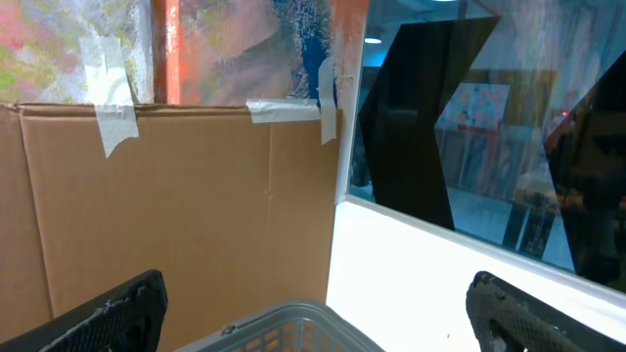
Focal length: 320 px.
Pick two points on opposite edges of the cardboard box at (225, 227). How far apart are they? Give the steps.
Actual size ≈ 59.9 cm
Opposite edges: (39, 226), (332, 229)
Size in the image = sqrt((332 - 39)^2 + (229 - 226)^2) = 293 px
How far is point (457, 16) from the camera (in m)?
0.613
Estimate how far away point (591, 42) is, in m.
0.479
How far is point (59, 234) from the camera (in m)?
0.435
